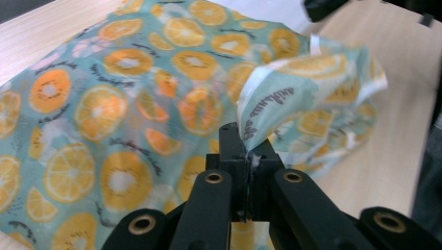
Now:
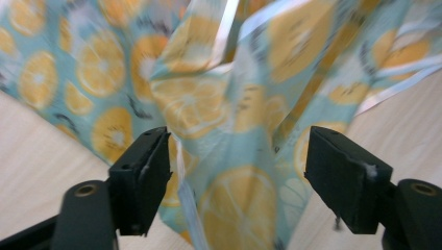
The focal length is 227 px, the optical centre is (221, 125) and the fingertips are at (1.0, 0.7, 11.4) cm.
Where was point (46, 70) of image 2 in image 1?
[8, 175]
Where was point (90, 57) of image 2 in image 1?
[59, 165]
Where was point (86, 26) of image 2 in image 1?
[60, 138]
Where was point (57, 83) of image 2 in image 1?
[20, 189]
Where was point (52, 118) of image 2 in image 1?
[6, 226]
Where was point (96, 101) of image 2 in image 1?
[61, 207]
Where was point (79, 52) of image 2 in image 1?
[49, 159]
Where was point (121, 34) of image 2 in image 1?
[93, 148]
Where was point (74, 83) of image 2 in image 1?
[39, 190]
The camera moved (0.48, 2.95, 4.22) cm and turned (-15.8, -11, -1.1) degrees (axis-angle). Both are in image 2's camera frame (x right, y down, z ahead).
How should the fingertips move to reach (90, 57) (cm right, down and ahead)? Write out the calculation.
In image 1: (59, 165)
Lens distortion: small
Corrected for the turn = (59, 165) rotated by (15.8, 11, 1.1) degrees = (118, 98)
Parallax in y = 98 - 57 = 41 px
Pixels from centre = 98 - 125 = -27 px
Depth = (focal length * move down - pixels from centre * move ahead) / parallax = (227 * 2.95 - (-27) * 4.22) / 41 = (669.65 - (-113.94)) / 41 = 783.59 / 41 = 19.1 cm
Right of the camera = (x - centre x) * depth / focal length = (90 - 221) * 19.1 / 227 = -11.0 cm
Down from the camera = (y - centre y) * depth / focal length = (57 - 125) * 19.1 / 227 = -5.7 cm
From the fingertips = (right, down, depth) - fingertips = (-11.0, -5.7, 19.1) - (1.0, 0.7, 11.4) = (-12.0, -6.4, 7.7) cm
Is that point where the fingertips would close? no
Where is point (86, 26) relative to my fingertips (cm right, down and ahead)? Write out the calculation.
In image 1: (60, 138)
Lens distortion: small
Corrected for the turn = (60, 138) rotated by (15.8, 11, 1.1) degrees = (116, 74)
Parallax in y = 74 - 26 = 48 px
Pixels from centre = 74 - 125 = -51 px
Depth = (focal length * move down - pixels from centre * move ahead) / parallax = (227 * 2.95 - (-51) * 4.22) / 48 = (669.65 - (-215.22)) / 48 = 884.87 / 48 = 18.4 cm
Right of the camera ≈ -11.1 cm
Down from the camera ≈ -8.1 cm
From the fingertips = (right, down, depth) - fingertips = (-11.1, -8.1, 18.4) - (1.0, 0.7, 11.4) = (-12.1, -8.8, 7.0) cm
Is that point where the fingertips would close? no
